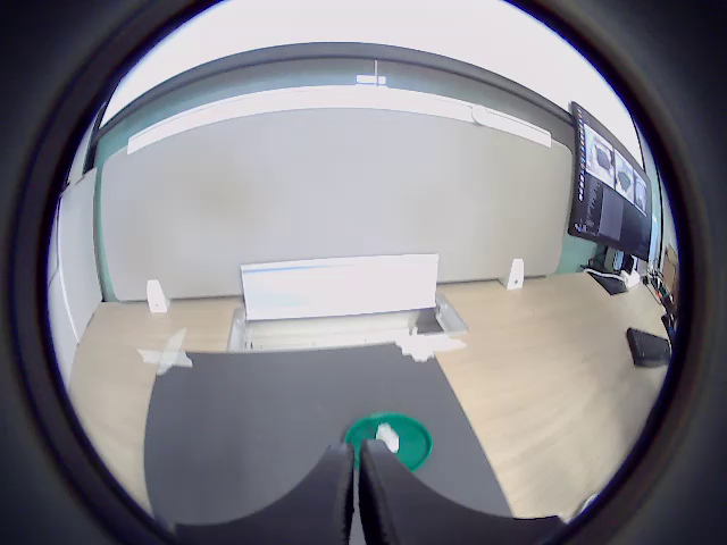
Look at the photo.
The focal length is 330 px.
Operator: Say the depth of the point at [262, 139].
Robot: around 37.7cm
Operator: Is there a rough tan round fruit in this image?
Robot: no
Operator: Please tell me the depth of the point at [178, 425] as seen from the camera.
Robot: around 25.8cm
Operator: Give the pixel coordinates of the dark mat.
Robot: [284, 420]
